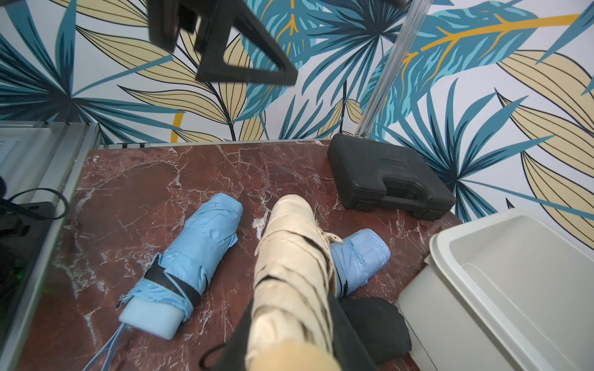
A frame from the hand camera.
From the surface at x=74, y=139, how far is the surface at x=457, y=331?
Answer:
0.623m
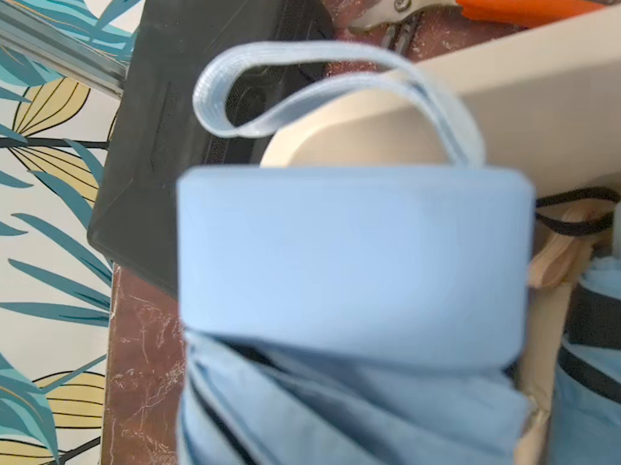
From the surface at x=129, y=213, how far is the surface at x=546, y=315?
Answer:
0.322m
